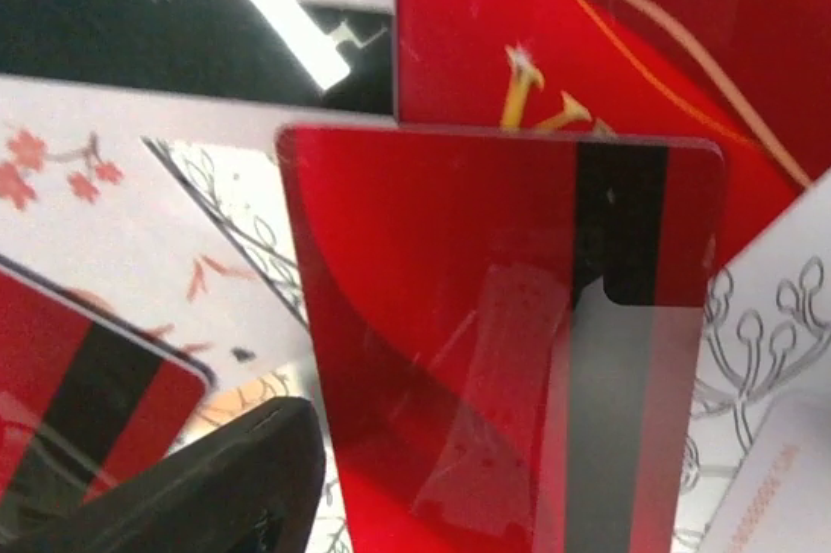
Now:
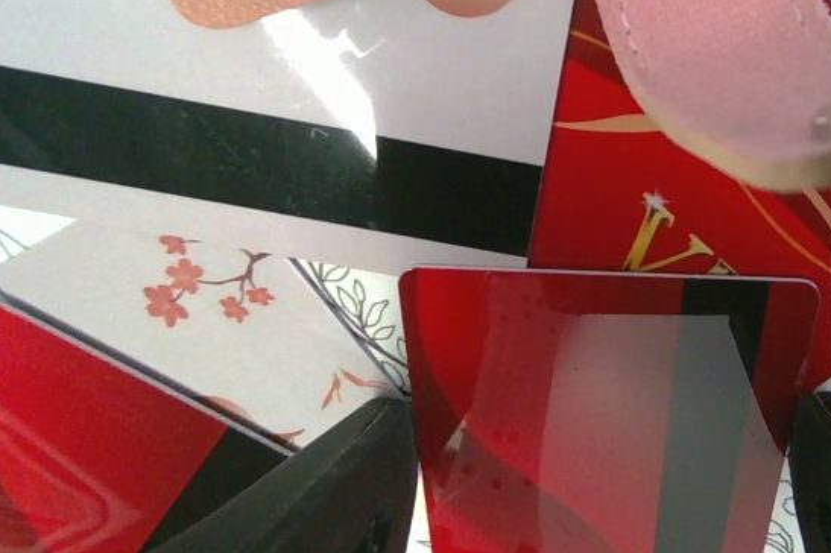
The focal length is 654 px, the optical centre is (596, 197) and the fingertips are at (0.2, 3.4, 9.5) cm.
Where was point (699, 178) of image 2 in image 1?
[565, 30]
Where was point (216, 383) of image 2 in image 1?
[76, 273]
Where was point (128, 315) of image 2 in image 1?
out of view
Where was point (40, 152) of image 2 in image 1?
out of view
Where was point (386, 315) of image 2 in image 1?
[239, 191]
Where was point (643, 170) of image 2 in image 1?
[502, 24]
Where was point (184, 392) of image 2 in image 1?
[44, 284]
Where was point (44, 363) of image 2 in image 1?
out of view
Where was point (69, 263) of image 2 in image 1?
out of view
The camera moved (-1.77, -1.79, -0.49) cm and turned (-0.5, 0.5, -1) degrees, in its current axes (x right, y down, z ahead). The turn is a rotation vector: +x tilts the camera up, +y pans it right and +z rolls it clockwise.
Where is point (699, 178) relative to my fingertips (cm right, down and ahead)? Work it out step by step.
Match in image 1: (565, 30)
Lens distortion: small
Corrected for the turn = (565, 30) rotated by (0.5, -0.5, 1) degrees = (562, 23)
Shift in y = 23 − 178 = -155 px
Pixels from centre = 23 − 197 = -174 px
Depth = (focal length × move down − pixels from centre × move ahead) ÷ shift = (654 × (-1.79) − (-174) × (-0.49)) ÷ (-155) = (-1170.66 − 85.26) ÷ (-155) = -1255.92 ÷ (-155) = 8.1 cm
Right of the camera = (x − centre x) × depth ÷ focal length = (699 − 596) × 8.1 ÷ 654 = 1.3 cm
Down from the camera = (y − centre y) × depth ÷ focal length = (178 − 197) × 8.1 ÷ 654 = -0.2 cm
From the fingertips = (right, down, depth) − fingertips = (1.3, -0.2, 8.1) − (0.2, 3.4, 9.5) = (1.1, -3.6, -1.4) cm
Between the fingers? no
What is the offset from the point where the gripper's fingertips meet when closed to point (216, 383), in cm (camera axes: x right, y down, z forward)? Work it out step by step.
Match in image 1: (76, 273)
Lens distortion: small
Corrected for the turn = (76, 273) rotated by (0.5, -0.5, 1) degrees = (66, 259)
Shift in x = 66 − 216 = -150 px
Pixels from centre = 66 − 596 = -530 px
Depth = (focal length × move right − pixels from centre × move ahead) ÷ shift = (654 × (-1.77) − (-530) × (-0.49)) ÷ (-150) = (-1157.58 − 259.7) ÷ (-150) = -1417.28 ÷ (-150) = 9.4 cm
Right of the camera = (x − centre x) × depth ÷ focal length = (216 − 596) × 9.4 ÷ 654 = -5.5 cm
Down from the camera = (y − centre y) × depth ÷ focal length = (383 − 197) × 9.4 ÷ 654 = 2.7 cm
From the fingertips = (right, down, depth) − fingertips = (-5.5, 2.7, 9.4) − (0.2, 3.4, 9.5) = (-5.7, -0.7, -0.1) cm
Between the fingers? no
